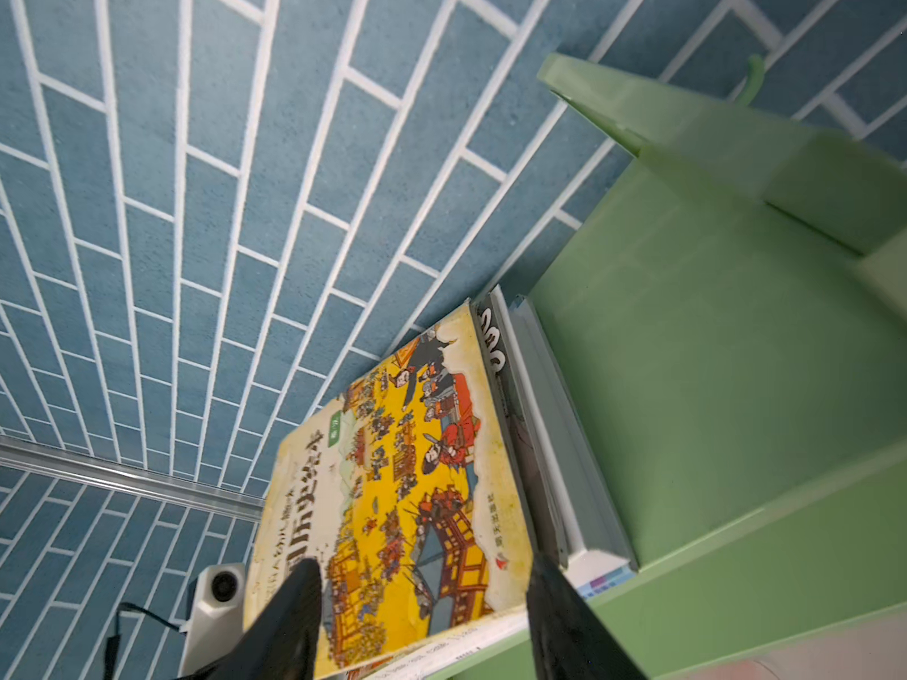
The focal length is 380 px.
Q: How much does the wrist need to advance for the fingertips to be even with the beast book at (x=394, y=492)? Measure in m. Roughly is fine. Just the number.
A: 0.12
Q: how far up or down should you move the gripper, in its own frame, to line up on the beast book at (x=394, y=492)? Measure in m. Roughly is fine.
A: down by 0.09
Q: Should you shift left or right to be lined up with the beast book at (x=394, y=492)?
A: left
